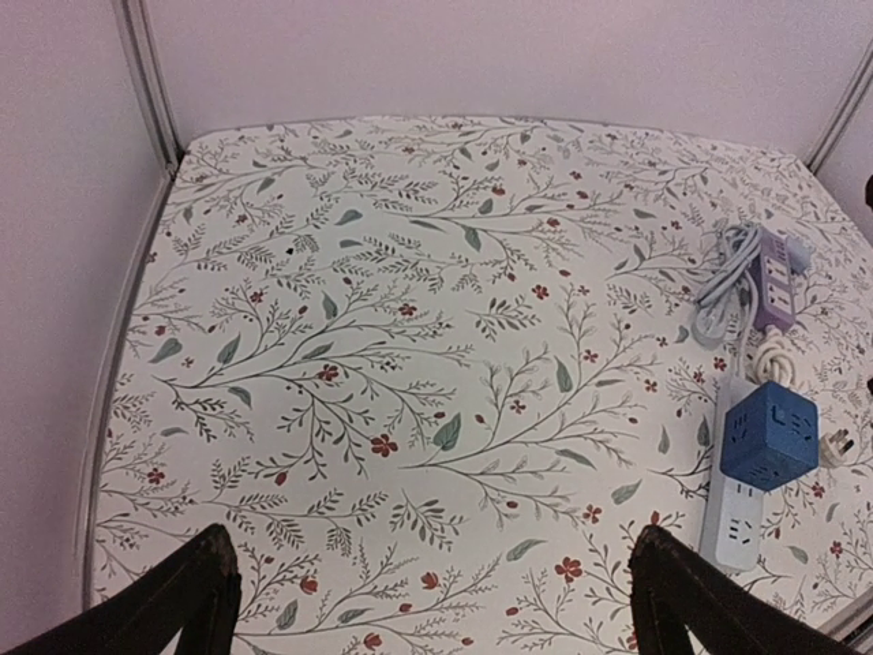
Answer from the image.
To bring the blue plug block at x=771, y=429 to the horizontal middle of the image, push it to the left.
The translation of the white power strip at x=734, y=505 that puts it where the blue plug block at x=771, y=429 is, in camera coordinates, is 0.7 cm to the right, 6.6 cm up and 2.4 cm back.
